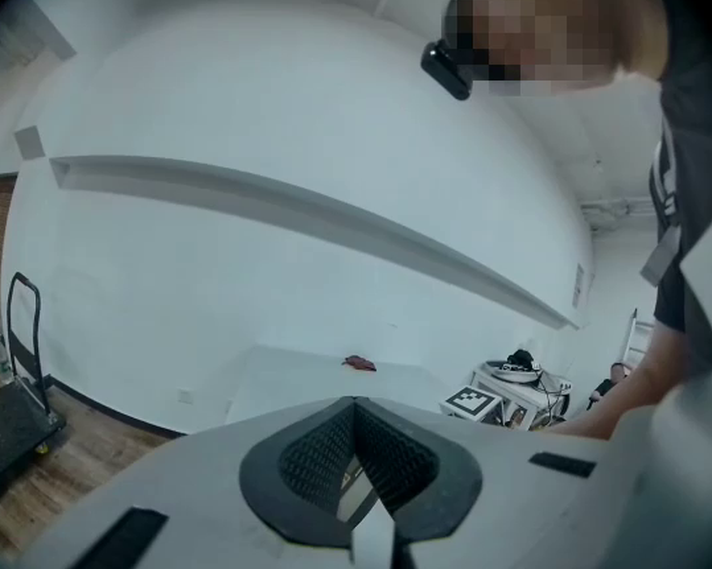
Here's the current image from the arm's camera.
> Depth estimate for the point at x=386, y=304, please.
98.1 cm
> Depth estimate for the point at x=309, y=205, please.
80.9 cm
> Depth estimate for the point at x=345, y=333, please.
94.0 cm
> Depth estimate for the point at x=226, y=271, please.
76.0 cm
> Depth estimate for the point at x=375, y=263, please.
93.4 cm
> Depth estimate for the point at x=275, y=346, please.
86.0 cm
